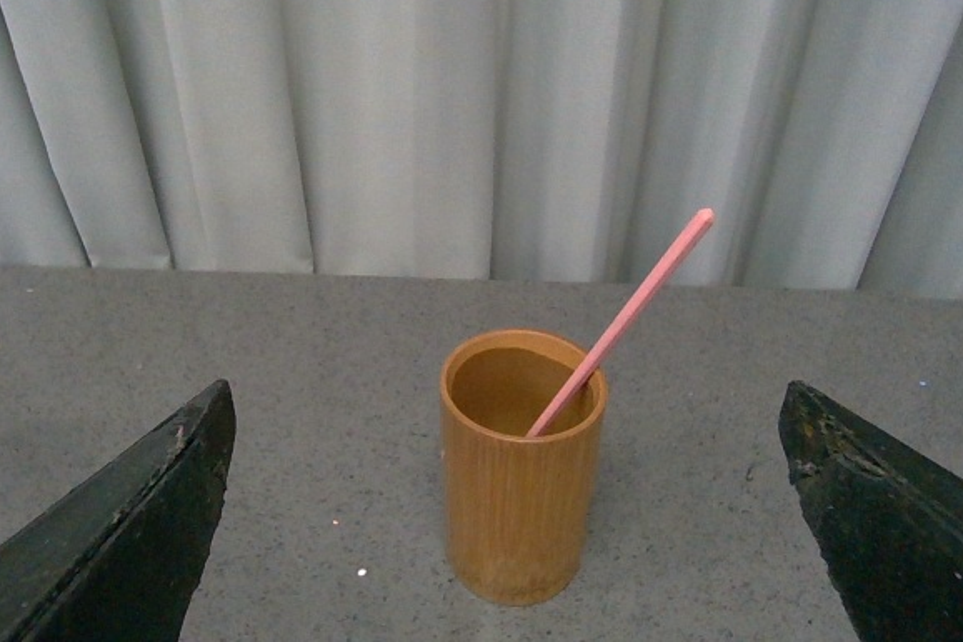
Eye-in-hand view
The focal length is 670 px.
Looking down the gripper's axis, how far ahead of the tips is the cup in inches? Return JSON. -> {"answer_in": 5.4}
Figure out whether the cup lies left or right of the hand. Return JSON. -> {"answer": "right"}
